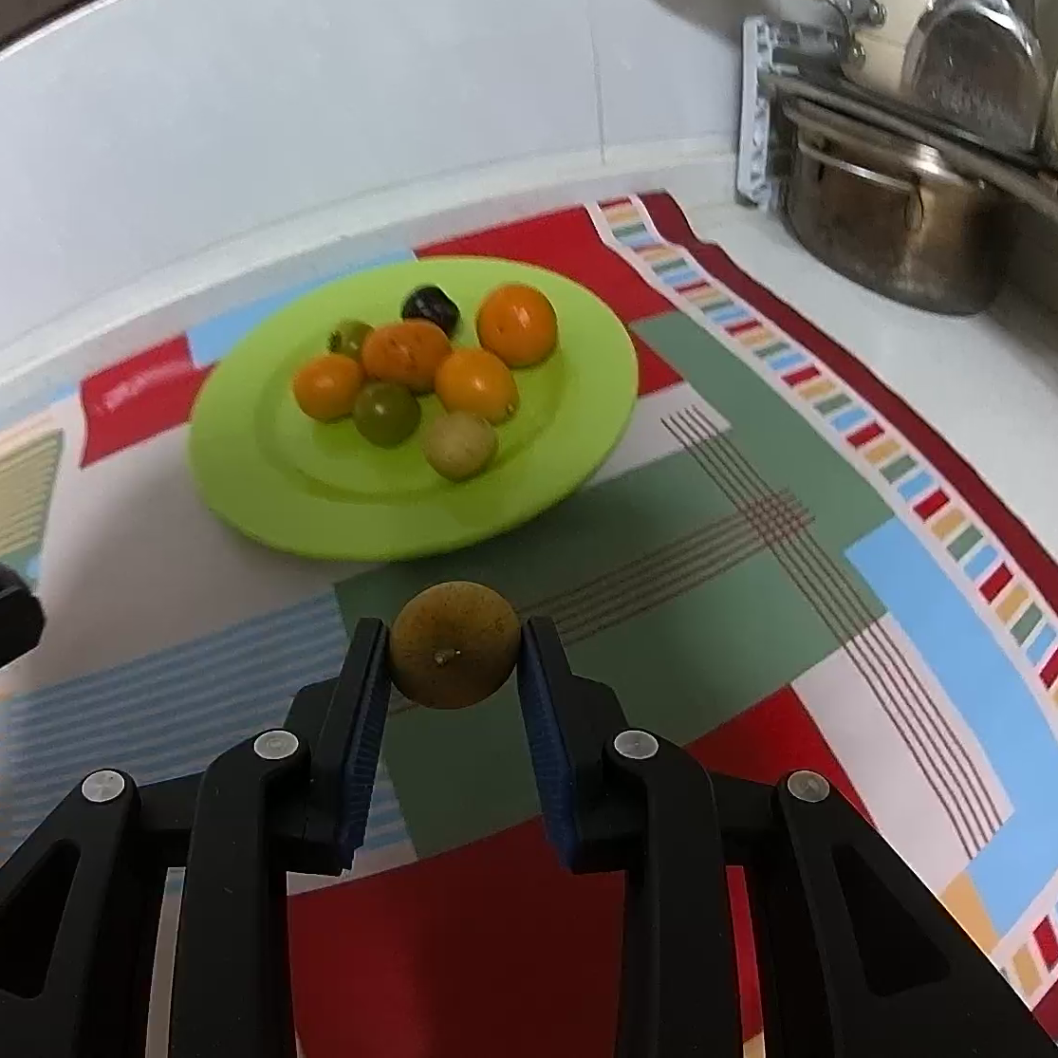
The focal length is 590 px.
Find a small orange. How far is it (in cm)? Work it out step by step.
Location: (516, 319)
Edges: (485, 299), (552, 350)
Span in pixels = sqrt((552 - 485)^2 + (350 - 299)^2) = 84 px
Actual span ≈ 4.0 cm
Depth = focal length * actual span / span in pixels = 590 * 4.0 / 84 = 28.1 cm
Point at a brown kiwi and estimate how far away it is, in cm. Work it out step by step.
Location: (453, 653)
Edges: (390, 644), (518, 644)
Span in pixels = 518 - 390 = 128 px
Actual span ≈ 2.5 cm
Depth = focal length * actual span / span in pixels = 590 * 2.5 / 128 = 11.5 cm
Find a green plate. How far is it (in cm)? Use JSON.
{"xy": [305, 486], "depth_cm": 24.9}
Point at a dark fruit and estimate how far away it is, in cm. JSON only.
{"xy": [432, 306], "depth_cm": 29.4}
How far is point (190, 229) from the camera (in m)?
0.320
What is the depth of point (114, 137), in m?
0.260
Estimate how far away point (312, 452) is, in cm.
26.8
